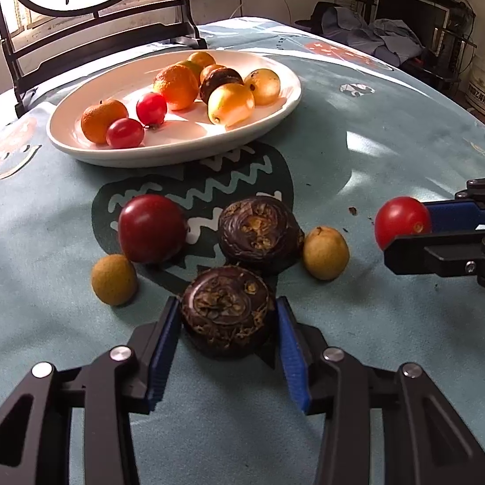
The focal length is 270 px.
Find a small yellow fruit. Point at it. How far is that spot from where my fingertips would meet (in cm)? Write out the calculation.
Where the fingertips would meet: pixel (225, 304), depth ≈ 13.1 cm
Small yellow fruit: pixel (325, 251), depth ≈ 12.7 cm
Forward = object depth - fingertip depth = 12.7 - 13.1 = -0.4 cm
Right of the fingertips ≈ 4.9 cm
Down from the fingertips ≈ -2.6 cm
Total distance = √(forward² + right² + down²) = √((-0.4)² + 4.9² + (-2.6)²) = 5.6 cm
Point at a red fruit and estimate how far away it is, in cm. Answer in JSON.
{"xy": [151, 223], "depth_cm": 13.2}
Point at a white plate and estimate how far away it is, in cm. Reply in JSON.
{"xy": [183, 133], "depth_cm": 22.1}
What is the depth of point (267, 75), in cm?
22.2
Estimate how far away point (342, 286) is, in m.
0.14
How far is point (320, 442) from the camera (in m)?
0.09
